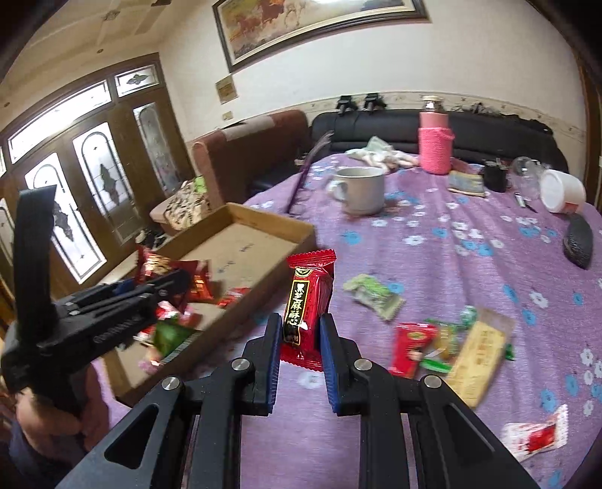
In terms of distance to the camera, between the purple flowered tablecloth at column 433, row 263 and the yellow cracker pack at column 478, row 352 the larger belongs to the purple flowered tablecloth.
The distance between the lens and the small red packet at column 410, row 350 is 156 millimetres.
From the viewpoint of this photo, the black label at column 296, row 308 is 124 millimetres away.
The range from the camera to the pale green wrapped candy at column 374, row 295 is 207 millimetres.
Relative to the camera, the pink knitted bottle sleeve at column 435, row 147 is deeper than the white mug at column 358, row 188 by 86 millimetres.
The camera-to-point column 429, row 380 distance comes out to 64 millimetres.
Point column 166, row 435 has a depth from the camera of 42 millimetres.
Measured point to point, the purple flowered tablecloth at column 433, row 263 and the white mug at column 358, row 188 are 156 millimetres apart.
